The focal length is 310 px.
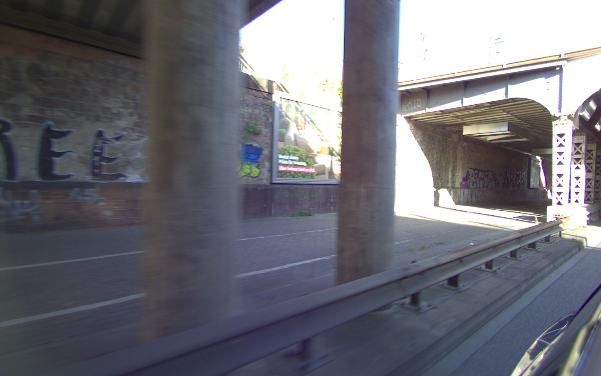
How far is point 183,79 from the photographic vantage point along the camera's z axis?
1.90m

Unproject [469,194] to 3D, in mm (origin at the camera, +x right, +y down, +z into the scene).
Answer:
(11257, 609, 20188)

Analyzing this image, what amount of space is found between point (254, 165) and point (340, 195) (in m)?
6.56

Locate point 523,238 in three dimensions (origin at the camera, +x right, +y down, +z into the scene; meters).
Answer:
(4.25, 0.98, 5.81)

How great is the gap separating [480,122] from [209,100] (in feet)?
54.1

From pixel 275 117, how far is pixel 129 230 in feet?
17.4

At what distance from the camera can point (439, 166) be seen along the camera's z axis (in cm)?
1764

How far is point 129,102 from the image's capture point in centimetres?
738

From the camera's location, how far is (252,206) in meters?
9.54

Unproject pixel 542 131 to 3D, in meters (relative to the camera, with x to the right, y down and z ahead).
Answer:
(15.16, -3.17, 19.16)

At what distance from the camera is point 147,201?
24.9 ft

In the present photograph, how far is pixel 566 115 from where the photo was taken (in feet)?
34.2

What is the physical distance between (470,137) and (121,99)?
2011cm

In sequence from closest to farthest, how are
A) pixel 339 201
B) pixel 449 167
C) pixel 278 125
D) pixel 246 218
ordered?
1. pixel 339 201
2. pixel 246 218
3. pixel 278 125
4. pixel 449 167

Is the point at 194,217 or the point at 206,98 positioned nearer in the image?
the point at 206,98

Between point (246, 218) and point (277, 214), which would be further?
point (277, 214)

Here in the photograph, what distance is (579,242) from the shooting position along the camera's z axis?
7421 millimetres

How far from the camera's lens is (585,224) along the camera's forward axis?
35.2 feet

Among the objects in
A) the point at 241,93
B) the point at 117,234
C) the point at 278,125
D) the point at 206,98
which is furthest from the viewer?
the point at 278,125

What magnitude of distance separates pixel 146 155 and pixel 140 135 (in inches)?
19.2

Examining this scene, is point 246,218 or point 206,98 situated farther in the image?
point 246,218

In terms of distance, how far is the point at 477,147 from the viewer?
2111cm

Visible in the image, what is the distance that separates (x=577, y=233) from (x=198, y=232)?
33.5 ft
